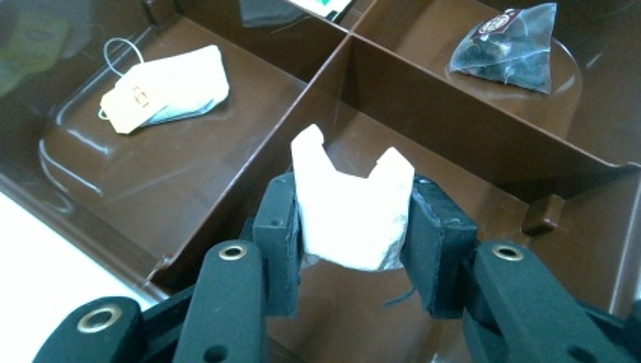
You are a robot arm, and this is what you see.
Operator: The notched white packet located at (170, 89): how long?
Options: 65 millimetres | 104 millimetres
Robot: 65 millimetres
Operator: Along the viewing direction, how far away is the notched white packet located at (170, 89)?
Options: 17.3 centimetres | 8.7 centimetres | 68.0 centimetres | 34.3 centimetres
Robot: 17.3 centimetres
